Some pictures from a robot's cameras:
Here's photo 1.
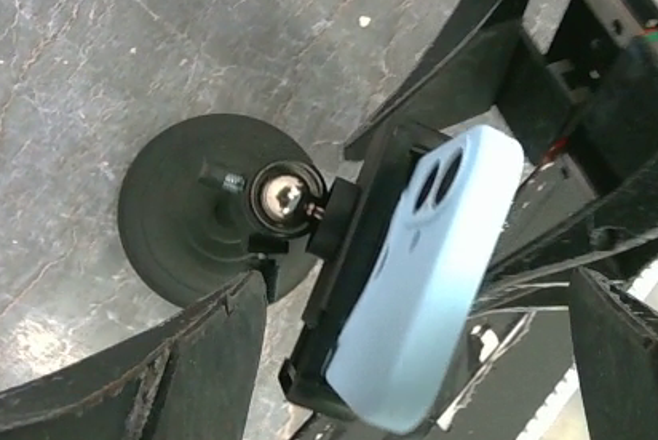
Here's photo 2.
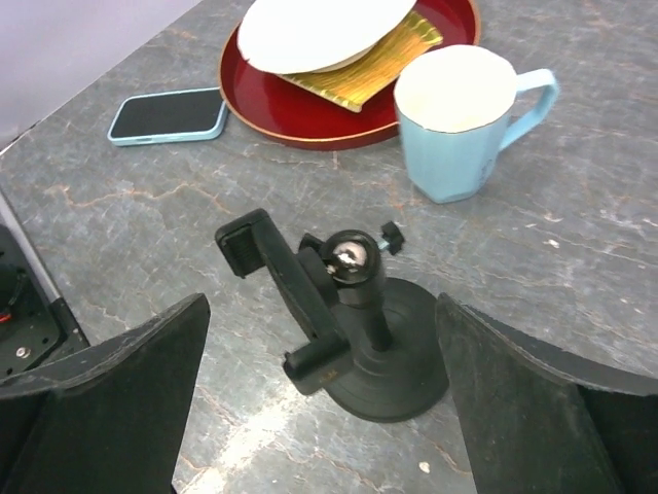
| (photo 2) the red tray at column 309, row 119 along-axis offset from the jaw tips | 31 centimeters. |
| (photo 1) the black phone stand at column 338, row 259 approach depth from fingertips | 3 centimeters. |
